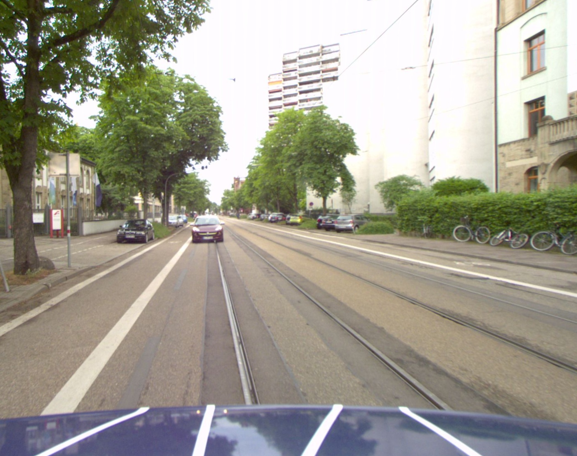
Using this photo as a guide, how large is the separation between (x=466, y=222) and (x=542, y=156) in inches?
202

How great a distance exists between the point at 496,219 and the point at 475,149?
16395 mm

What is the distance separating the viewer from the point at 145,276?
31.7ft

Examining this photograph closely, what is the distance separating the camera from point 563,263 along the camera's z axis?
12.5 meters

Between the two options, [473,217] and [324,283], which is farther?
[473,217]

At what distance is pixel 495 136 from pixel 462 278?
19077mm

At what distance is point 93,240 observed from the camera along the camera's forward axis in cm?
2096

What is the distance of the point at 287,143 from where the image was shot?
51354 mm

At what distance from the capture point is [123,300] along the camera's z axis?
701 cm

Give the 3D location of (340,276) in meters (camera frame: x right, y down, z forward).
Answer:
(1.15, 1.18, 9.66)

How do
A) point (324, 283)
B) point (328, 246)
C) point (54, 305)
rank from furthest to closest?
point (328, 246) > point (324, 283) > point (54, 305)

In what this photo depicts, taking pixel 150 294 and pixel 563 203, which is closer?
pixel 150 294

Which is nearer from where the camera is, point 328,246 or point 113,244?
point 328,246

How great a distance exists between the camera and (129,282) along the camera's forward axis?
29.2 ft

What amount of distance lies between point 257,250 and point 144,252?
5189mm

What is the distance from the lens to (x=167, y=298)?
718 centimetres

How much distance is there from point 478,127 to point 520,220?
699 inches

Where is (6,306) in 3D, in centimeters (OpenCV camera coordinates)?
(-540, 153, 630)

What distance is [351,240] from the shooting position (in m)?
22.7

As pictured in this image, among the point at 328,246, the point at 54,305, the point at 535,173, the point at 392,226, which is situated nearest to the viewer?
the point at 54,305

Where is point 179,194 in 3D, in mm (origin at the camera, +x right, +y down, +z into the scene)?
(-16829, -5116, 54895)

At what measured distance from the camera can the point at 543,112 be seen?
23173 mm

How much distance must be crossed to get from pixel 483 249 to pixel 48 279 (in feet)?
49.4
